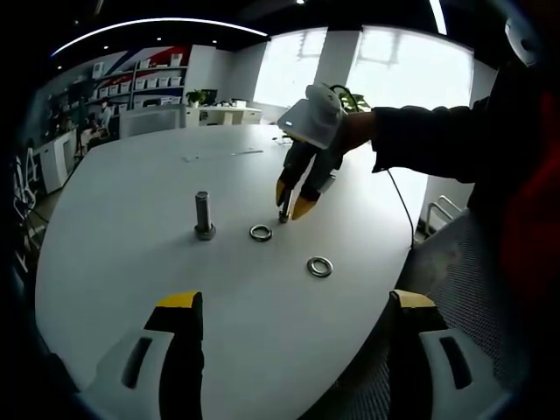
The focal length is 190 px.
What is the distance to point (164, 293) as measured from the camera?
0.16 meters

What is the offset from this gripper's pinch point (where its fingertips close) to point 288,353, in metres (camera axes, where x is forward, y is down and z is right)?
(0.028, 0.077, -0.003)

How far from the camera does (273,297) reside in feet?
0.65

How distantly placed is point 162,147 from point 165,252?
0.57 m

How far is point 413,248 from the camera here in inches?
13.25

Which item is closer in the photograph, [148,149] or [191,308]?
[191,308]

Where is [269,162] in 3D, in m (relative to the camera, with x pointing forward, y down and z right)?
(0.584, -0.169, -0.062)

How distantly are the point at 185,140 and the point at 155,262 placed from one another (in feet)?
2.25

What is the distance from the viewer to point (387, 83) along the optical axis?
181.8 centimetres

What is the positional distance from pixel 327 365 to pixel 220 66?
534.5cm

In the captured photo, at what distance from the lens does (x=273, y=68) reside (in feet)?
9.91

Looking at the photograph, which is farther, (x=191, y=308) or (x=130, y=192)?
(x=130, y=192)

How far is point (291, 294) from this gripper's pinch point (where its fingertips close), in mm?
98

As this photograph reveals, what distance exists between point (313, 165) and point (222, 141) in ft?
2.01

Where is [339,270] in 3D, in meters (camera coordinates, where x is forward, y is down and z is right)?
(0.255, 0.082, 0.075)

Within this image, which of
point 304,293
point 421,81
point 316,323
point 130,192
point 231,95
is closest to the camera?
point 316,323

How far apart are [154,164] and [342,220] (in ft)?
1.76

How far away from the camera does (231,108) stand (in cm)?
246.7

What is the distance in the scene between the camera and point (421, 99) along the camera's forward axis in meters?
1.59

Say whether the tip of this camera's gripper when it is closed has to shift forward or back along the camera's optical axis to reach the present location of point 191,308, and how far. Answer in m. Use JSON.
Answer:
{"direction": "back", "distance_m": 0.044}

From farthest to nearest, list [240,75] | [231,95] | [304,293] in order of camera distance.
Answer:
[231,95]
[240,75]
[304,293]

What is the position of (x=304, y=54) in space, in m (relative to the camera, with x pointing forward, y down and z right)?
(2.478, -2.953, 0.308)

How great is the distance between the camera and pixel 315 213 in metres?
0.37

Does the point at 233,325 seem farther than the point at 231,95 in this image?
No

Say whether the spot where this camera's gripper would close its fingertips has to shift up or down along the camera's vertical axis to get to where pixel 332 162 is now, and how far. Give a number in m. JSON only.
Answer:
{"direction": "up", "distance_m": 0.132}

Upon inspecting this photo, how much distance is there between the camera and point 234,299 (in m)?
0.18

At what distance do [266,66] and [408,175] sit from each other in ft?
12.56
